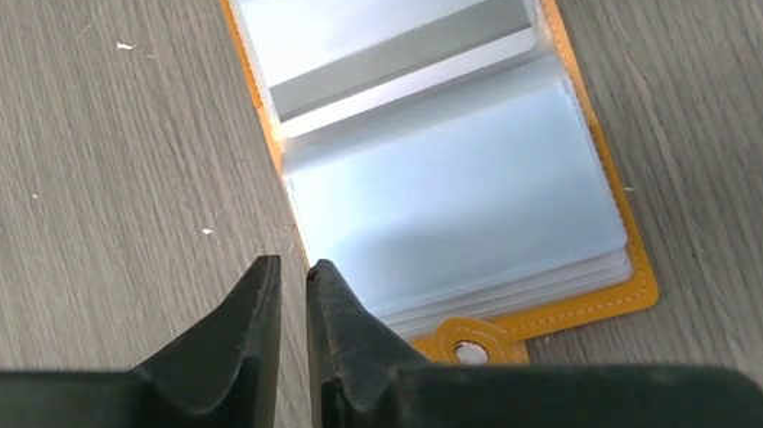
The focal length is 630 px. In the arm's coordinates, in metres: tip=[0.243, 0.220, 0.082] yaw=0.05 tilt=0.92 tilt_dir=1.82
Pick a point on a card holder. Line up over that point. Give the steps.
Card holder: at (443, 159)
Going straight down, the gripper lands at: (344, 252)
Offset right in the picture ≈ 0.035 m
Offset up in the picture ≈ 0.031 m
Picture right, in the arm's axes = (cos(yaw), sin(yaw)) = (cos(0.05), sin(0.05)) = (0.999, 0.050)
Picture up, in the arm's axes = (-sin(yaw), cos(yaw)) = (-0.050, 0.999)
Move = offset right · picture right + offset up · picture up = 0.035 · (0.999, 0.050) + 0.031 · (-0.050, 0.999) = (0.033, 0.033) m
New position = tip + move = (0.243, 0.220) + (0.033, 0.033) = (0.276, 0.253) m
Length of the move = √(0.033² + 0.033²) = 0.047 m
Lined up to begin with (within 0.02 m)? 0.047 ≥ 0.02, so no
